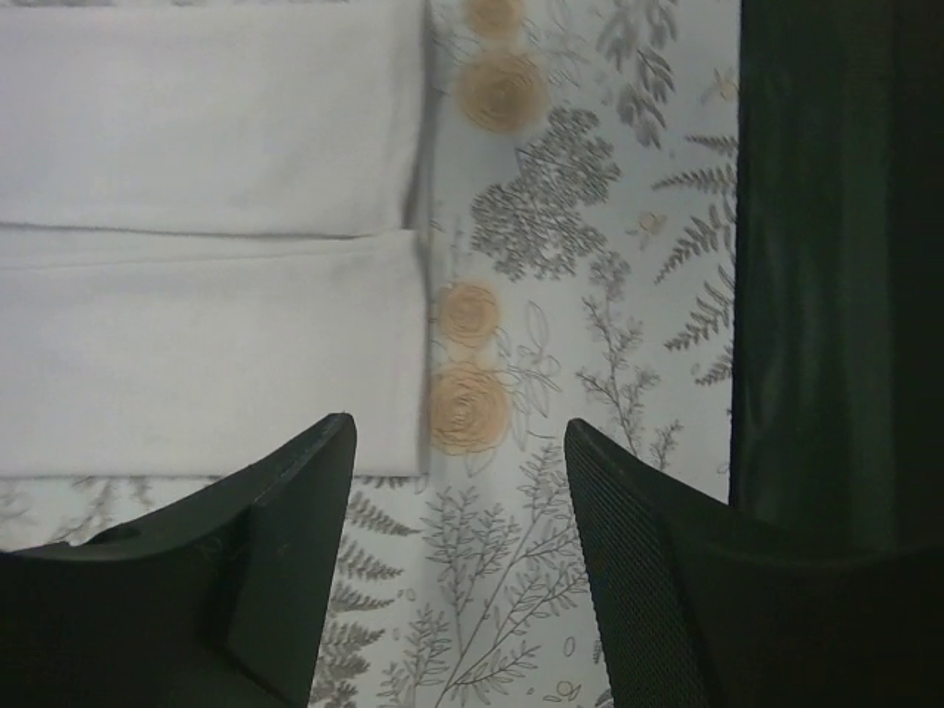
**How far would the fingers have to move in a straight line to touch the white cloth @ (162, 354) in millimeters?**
approx. 172 mm

